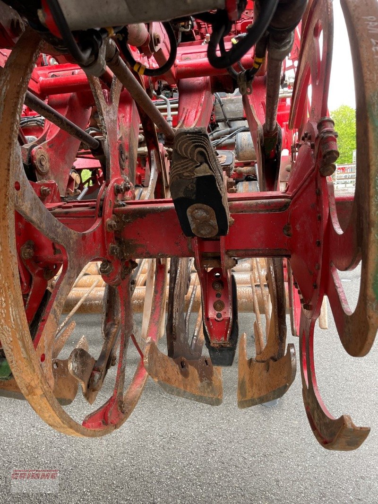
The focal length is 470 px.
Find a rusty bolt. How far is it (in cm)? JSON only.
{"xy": [327, 146], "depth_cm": 118.9}
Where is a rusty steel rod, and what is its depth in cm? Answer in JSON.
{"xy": [137, 92], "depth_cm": 153.5}
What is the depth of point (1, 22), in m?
1.151
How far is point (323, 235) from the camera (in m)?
1.234
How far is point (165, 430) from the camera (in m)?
1.947
